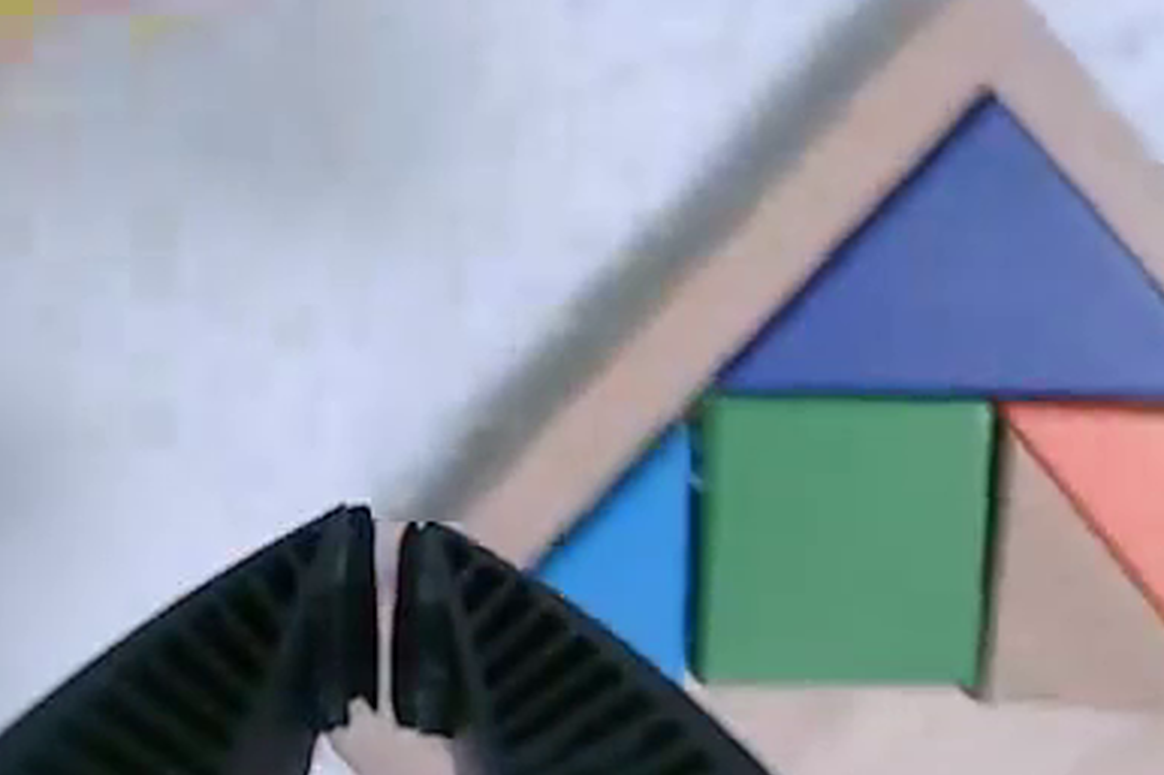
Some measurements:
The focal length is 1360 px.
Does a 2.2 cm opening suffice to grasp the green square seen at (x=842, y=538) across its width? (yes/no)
no

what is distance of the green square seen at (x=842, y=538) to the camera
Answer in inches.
6.4

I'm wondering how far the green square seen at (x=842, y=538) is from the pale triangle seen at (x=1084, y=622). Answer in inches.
1.4

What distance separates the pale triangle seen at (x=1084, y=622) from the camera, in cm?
16.9

